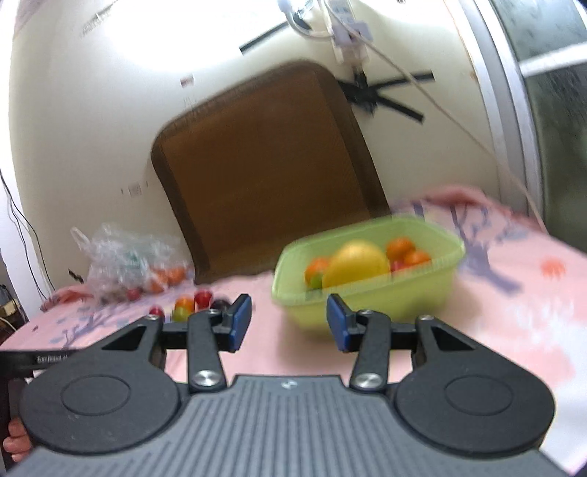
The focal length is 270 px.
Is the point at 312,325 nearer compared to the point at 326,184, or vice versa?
the point at 312,325

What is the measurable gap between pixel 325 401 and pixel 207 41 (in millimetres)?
600

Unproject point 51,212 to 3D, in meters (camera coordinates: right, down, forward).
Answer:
(-0.722, -0.066, 0.609)

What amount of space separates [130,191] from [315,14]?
54.2cm

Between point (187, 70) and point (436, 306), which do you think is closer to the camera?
point (436, 306)

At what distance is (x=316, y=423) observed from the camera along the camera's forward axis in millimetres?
43

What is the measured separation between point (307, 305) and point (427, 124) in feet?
1.39

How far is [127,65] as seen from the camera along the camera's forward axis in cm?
46.6

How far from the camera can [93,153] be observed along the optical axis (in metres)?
0.54

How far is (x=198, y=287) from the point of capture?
0.48m

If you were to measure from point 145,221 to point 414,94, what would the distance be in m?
0.62

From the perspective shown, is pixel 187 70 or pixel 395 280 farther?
pixel 187 70

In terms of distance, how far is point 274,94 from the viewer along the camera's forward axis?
1.437 feet

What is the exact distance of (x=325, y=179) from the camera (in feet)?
1.53

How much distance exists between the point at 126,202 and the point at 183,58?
1.138 ft

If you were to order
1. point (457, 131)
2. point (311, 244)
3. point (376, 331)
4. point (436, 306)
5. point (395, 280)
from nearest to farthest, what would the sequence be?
1. point (376, 331)
2. point (395, 280)
3. point (436, 306)
4. point (311, 244)
5. point (457, 131)

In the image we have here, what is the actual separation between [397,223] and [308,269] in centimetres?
13.4

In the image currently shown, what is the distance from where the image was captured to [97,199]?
22.37 inches

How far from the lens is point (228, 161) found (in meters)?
0.48

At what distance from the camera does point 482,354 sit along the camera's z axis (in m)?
0.06

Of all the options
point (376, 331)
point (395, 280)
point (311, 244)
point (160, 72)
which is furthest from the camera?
point (160, 72)

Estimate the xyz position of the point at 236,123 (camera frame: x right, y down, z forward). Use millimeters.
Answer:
(-90, -200, 462)

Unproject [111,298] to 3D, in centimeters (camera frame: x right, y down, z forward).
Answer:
(-38.3, 14.0, 50.1)
